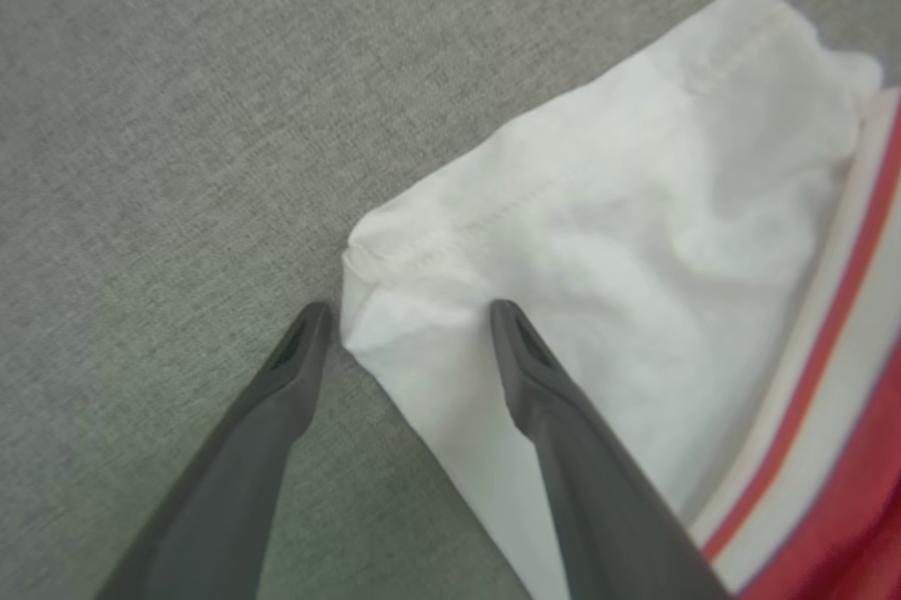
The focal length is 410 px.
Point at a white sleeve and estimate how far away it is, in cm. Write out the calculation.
Location: (580, 242)
Edges: (545, 102), (751, 420)
Apparent size = √((751 - 545)² + (420 - 102)²) = 379 px
Real size ≈ 9.4 cm
Depth = focal length · real size / apparent size = 410 · 9.4 / 379 = 10.2 cm
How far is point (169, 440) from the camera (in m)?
0.090
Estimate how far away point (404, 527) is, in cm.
9.3
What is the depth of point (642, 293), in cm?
9.3
